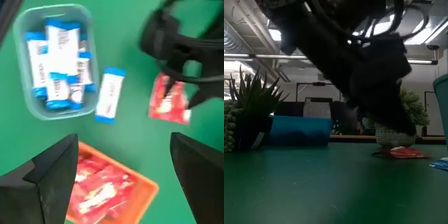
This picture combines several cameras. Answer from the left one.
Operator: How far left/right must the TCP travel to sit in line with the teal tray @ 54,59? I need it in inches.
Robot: The side offset from the fingertips to the teal tray @ 54,59 works out to 3.3 in to the left.
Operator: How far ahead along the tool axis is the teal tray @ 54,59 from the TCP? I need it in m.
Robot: Depth-wise, along the approach, the teal tray @ 54,59 lies in front of the fingers by 0.219 m.
